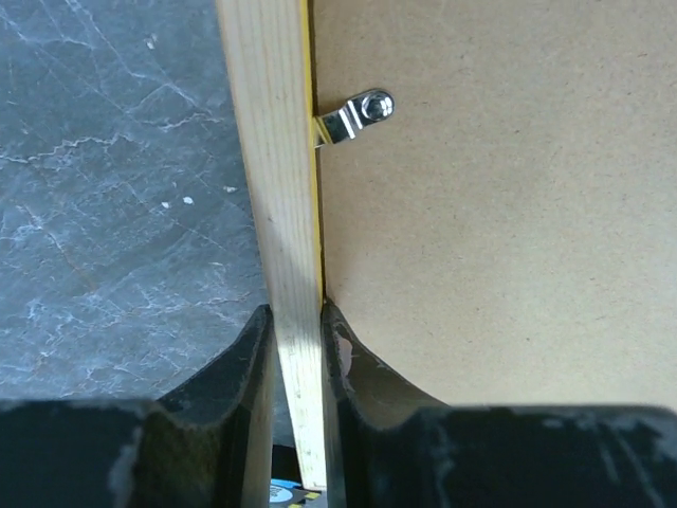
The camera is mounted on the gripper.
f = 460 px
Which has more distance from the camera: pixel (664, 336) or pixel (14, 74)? pixel (664, 336)
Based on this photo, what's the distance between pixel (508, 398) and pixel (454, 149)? 5.4 inches
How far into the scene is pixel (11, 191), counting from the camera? 5.1 inches
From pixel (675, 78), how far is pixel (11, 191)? 6.9 inches
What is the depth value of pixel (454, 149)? 4.8 inches
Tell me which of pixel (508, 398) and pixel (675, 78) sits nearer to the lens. pixel (675, 78)
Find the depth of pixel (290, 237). 4.8 inches
